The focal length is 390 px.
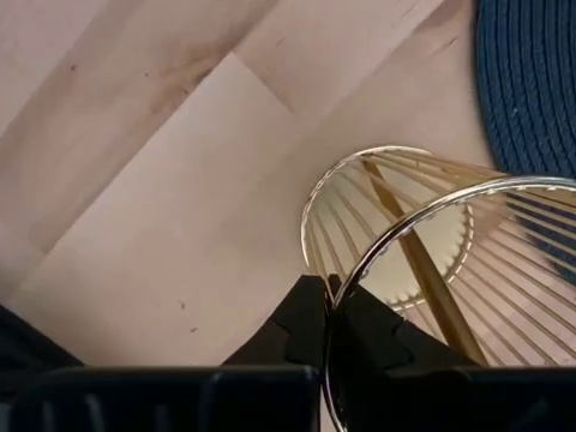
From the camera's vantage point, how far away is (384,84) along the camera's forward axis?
16.1 cm

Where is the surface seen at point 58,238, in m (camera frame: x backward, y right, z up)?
(-0.179, -0.105, -0.010)

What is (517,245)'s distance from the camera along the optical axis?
184 millimetres

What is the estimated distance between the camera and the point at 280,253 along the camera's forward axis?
0.183m

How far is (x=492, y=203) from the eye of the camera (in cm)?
17.7

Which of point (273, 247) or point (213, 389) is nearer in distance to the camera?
point (213, 389)

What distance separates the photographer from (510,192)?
174mm

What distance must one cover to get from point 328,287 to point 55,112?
139 millimetres

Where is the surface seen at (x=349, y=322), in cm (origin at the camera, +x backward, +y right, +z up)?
(-8.0, 1.3, -2.2)

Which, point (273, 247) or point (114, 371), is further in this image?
point (273, 247)

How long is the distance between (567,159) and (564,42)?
0.048 metres

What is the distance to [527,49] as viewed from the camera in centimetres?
15.5

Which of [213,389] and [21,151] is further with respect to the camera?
[21,151]

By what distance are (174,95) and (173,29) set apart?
0.98 inches

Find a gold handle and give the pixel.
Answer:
[421, 270]

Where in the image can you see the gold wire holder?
(475, 276)

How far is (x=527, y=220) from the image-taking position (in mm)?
179

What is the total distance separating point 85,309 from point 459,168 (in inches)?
7.40

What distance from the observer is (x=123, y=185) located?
17.2 cm
